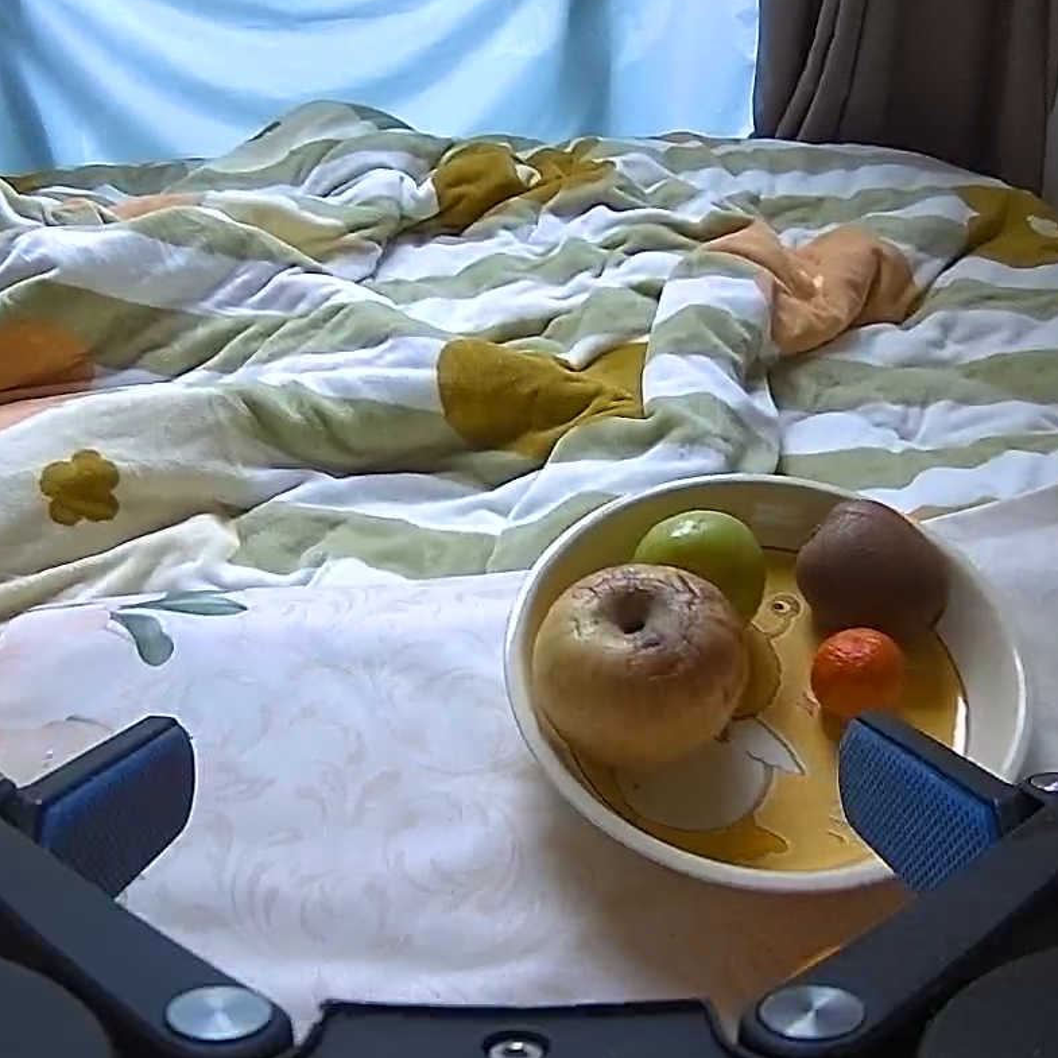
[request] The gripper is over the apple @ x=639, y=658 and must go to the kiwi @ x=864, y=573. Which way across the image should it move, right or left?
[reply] right
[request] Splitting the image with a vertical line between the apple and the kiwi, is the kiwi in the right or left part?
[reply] right
